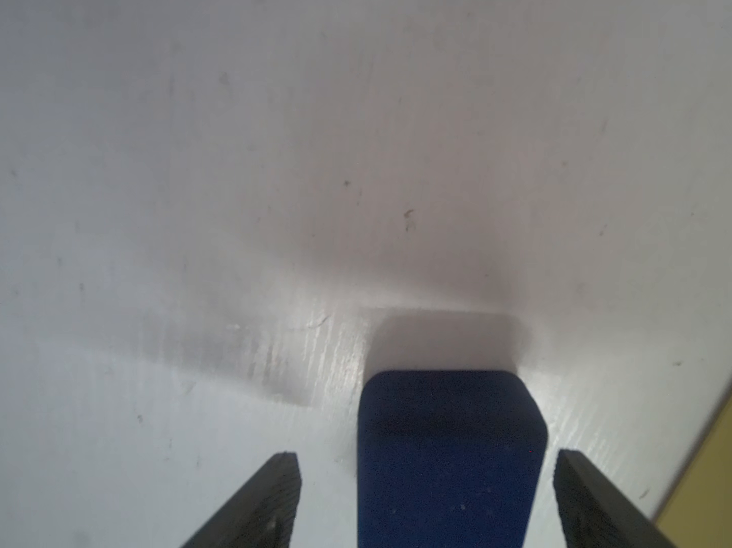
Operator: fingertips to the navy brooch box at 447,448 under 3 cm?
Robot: Yes
